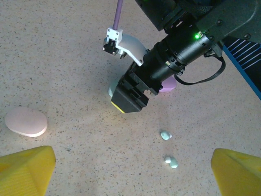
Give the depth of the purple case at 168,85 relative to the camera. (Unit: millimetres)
393 mm

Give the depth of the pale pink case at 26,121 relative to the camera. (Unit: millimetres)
245 mm

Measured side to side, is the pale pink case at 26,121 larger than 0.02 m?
yes

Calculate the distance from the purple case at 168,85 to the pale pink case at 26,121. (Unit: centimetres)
30.4 cm

